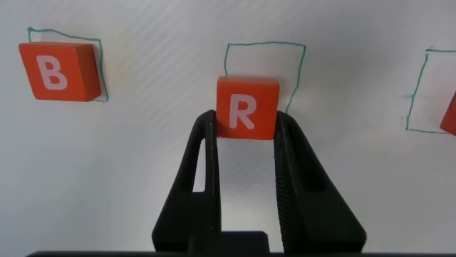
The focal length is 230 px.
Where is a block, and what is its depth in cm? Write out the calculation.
Location: (59, 63)
Edge pixels: (60, 43), (60, 99)
Size in the image = 99 - 43 = 56 px
Physical size: about 2.9 cm
Distance from the camera = focal length * physical size / size in the image = 230 * 2.9 / 56 = 11.9 cm
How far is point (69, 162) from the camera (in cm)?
15.8
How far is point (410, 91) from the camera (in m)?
0.129
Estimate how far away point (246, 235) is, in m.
0.063
